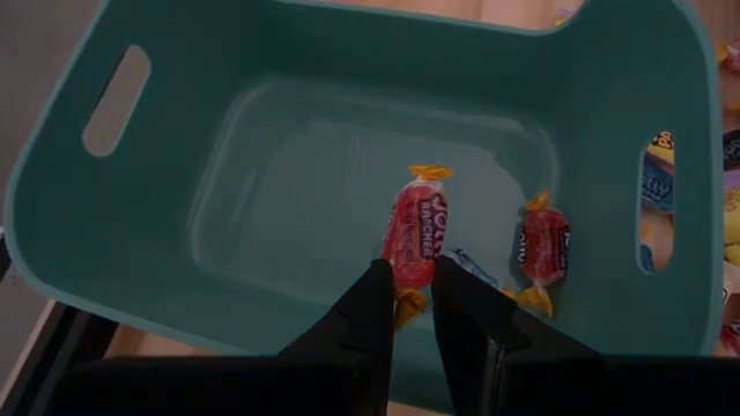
**Question:** When the teal bin at pixel (x=201, y=235) is moved to the red candy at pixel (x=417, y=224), does it go right or left in the photo?
**Answer:** Right

**Question:** does moving the teal bin at pixel (x=201, y=235) to the red candy mean bringing it closer to the camera or farther from the camera?
**Answer:** Closer

**Question:** Does the red candy have a width below 3 cm? Yes or no?
**Answer:** Yes

